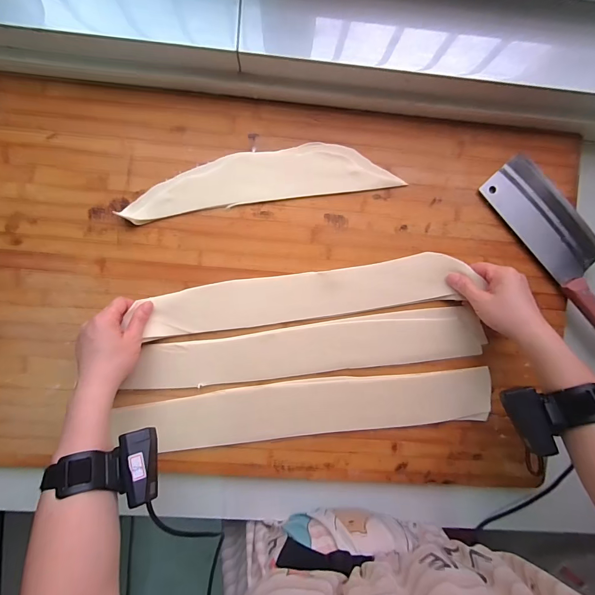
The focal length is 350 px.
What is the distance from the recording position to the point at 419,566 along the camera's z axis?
301 mm

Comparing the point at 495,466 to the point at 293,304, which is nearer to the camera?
the point at 293,304

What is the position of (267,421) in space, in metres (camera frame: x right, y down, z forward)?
(-0.042, 0.170, 0.475)

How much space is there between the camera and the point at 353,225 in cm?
46.2

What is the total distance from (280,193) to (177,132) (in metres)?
0.151

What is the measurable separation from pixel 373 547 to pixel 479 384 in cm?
25.1

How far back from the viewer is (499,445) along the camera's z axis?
0.497m

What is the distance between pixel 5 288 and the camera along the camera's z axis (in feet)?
1.414

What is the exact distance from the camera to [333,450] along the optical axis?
1.577 feet

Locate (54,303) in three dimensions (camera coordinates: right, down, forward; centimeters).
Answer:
(-30.8, 0.8, 43.8)

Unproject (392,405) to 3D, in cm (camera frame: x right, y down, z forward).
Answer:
(13.4, 15.1, 48.7)

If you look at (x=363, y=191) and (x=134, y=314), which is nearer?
(x=134, y=314)

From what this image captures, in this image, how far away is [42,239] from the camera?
0.437 metres

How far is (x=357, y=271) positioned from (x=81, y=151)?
38.3 centimetres

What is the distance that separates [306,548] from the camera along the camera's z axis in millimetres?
401

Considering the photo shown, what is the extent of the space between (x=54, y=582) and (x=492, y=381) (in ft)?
1.726

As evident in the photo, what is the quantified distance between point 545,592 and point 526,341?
0.228 meters

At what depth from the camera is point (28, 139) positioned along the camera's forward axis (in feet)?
1.416

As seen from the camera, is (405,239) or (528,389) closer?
(528,389)

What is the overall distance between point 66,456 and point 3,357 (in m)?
0.202

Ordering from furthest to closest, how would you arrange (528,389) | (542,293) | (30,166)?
(542,293), (30,166), (528,389)

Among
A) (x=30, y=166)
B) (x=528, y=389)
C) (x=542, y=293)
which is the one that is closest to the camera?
(x=528, y=389)

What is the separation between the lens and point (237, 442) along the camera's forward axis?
0.466 metres
